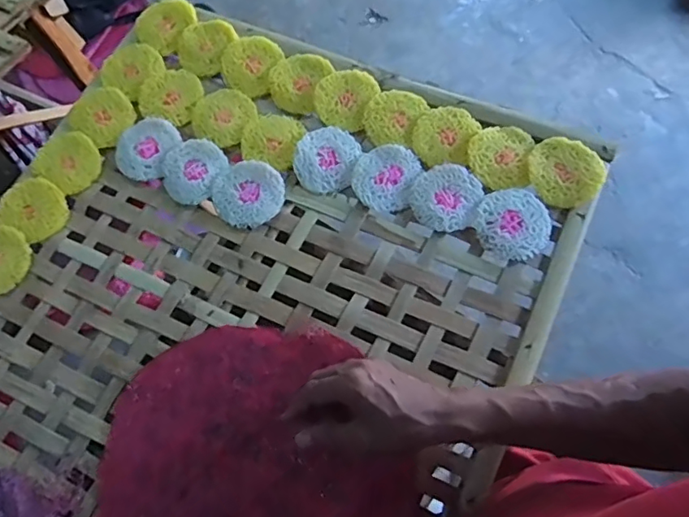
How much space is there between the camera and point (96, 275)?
1.910 ft

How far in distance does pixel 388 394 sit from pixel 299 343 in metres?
0.13

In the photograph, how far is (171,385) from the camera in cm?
53.0

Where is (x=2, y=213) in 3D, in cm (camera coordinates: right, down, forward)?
(-39.2, -5.2, 60.4)

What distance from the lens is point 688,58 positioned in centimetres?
164.8

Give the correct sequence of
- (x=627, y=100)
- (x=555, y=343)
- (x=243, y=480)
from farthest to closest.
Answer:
(x=627, y=100)
(x=555, y=343)
(x=243, y=480)

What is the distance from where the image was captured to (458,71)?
172.7 centimetres

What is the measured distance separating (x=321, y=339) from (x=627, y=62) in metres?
1.61

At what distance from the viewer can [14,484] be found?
0.50m

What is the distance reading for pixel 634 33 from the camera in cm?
169.9

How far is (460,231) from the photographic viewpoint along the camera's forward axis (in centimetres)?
57.7

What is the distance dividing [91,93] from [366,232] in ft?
1.27

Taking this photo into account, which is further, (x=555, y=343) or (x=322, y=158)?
(x=555, y=343)

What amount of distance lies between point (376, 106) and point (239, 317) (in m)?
0.29

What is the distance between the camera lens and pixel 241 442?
1.666 ft

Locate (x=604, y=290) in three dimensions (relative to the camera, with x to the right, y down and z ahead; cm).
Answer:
(69.8, 8.6, 143.6)

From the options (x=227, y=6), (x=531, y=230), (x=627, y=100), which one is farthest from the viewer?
(x=227, y=6)

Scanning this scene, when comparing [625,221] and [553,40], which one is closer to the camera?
[625,221]

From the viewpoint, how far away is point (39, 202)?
0.61 metres

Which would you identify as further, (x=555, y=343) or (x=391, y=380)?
(x=555, y=343)

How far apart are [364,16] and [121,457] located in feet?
5.50

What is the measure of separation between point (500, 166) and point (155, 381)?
0.43m

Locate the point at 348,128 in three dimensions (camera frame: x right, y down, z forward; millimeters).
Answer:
(5, -151, 617)
